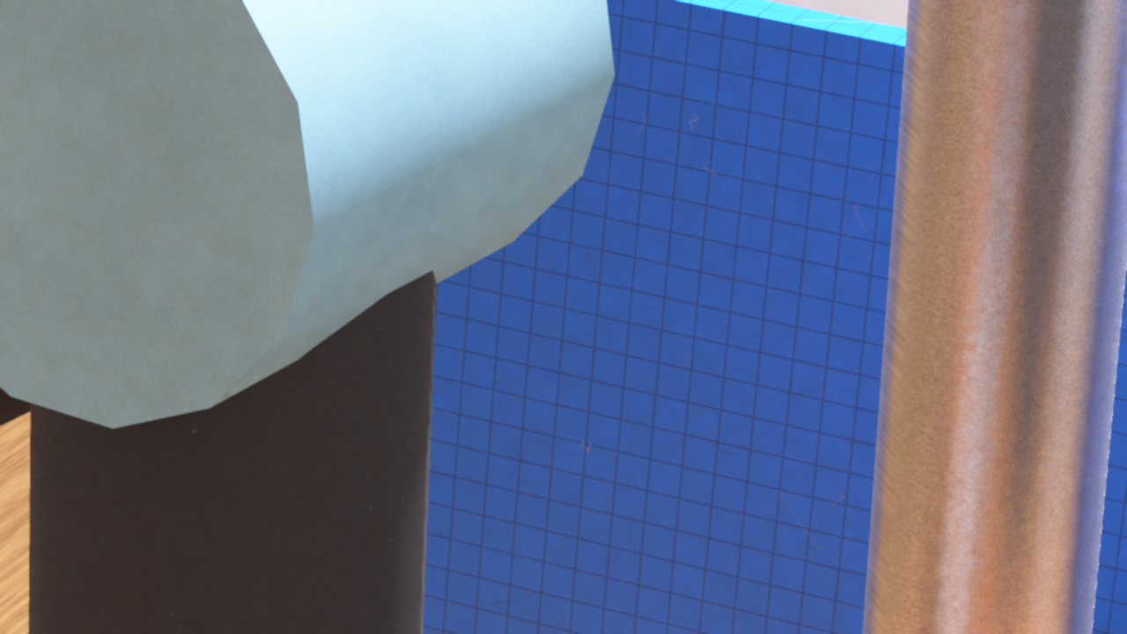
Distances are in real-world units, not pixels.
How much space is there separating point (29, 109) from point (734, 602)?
1037 mm

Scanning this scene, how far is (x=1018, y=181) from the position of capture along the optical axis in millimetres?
1453

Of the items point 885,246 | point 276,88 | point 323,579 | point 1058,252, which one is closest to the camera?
point 276,88

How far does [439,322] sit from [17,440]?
2.419 metres

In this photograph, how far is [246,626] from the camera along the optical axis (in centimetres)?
84.4

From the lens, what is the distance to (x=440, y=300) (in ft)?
6.003

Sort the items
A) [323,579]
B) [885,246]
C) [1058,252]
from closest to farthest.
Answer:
[323,579] → [1058,252] → [885,246]

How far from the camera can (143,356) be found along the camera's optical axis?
2.653ft

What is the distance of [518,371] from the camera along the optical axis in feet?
5.991

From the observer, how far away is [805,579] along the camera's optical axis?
1.806 metres

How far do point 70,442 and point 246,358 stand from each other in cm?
6.0

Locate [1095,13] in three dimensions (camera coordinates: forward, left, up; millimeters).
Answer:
(1436, -160, 91)

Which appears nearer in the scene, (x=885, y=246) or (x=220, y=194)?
(x=220, y=194)

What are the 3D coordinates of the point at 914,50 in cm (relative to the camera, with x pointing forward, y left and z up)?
(146.5, -10.7, 8.1)

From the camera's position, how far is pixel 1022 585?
1507 mm

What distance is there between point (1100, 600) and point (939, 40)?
0.373m

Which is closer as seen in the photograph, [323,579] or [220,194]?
[220,194]

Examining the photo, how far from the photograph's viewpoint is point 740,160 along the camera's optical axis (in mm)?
1761

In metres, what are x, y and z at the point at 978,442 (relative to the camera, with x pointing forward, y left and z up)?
(1.488, -0.129, -0.039)

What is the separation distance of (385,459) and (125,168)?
0.264 ft

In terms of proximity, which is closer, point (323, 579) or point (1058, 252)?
point (323, 579)

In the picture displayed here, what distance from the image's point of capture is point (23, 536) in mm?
4024

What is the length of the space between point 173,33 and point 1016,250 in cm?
70.6
